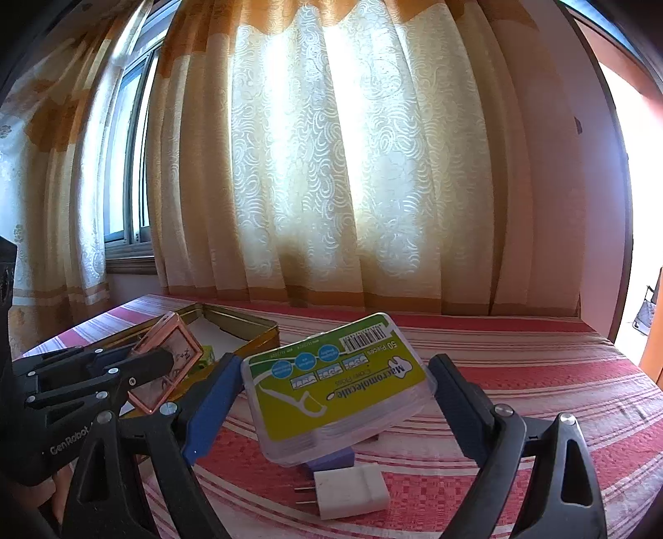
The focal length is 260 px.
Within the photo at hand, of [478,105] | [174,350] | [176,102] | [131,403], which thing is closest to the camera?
[131,403]

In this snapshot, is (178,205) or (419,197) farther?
(178,205)

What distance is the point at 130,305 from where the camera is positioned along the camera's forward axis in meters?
0.528

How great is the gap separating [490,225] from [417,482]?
0.416 m

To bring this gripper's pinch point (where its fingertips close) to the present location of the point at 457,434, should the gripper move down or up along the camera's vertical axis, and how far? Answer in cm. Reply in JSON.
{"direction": "down", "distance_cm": 1.8}

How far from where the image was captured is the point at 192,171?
480 millimetres

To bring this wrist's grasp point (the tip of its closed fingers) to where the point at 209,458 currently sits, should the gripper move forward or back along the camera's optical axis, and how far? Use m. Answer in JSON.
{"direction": "forward", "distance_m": 0.033}

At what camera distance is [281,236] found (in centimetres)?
53.2

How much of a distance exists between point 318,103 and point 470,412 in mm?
491

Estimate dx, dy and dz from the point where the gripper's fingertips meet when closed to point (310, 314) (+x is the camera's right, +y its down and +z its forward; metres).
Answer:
(-0.049, 0.020, 0.364)

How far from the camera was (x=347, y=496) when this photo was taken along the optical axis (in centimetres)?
12.3

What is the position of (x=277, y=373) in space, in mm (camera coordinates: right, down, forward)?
(-25, 37, 102)

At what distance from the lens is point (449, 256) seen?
1.446 ft

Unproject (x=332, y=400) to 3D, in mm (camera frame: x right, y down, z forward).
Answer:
(-1, 45, 93)

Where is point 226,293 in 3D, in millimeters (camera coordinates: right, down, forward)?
(-256, 18, 562)

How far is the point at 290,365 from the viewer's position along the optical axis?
105 mm

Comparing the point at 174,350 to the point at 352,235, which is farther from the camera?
the point at 352,235

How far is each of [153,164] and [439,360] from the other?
78.3cm

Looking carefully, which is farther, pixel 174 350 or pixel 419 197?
pixel 419 197

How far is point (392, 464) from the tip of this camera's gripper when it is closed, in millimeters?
124

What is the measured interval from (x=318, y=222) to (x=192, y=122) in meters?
0.411

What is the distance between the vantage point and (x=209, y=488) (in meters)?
0.132

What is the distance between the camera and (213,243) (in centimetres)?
52.4

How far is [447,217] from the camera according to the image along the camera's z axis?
16.79 inches

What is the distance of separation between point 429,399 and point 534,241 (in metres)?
0.460

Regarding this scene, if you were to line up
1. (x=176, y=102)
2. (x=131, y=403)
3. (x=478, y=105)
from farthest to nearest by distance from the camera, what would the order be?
(x=176, y=102) > (x=478, y=105) > (x=131, y=403)

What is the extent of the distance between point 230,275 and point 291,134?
0.336 meters
